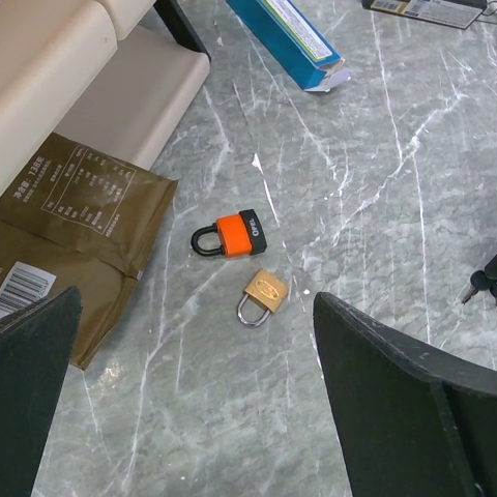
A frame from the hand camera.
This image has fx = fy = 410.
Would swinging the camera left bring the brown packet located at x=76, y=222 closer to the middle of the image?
Yes
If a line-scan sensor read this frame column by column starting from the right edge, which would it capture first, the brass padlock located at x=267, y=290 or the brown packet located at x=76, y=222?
The brass padlock
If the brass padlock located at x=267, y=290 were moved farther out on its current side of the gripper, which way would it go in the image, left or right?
Right
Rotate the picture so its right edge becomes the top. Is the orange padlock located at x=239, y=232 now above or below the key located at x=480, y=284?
Below
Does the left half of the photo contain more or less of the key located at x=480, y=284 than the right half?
Less
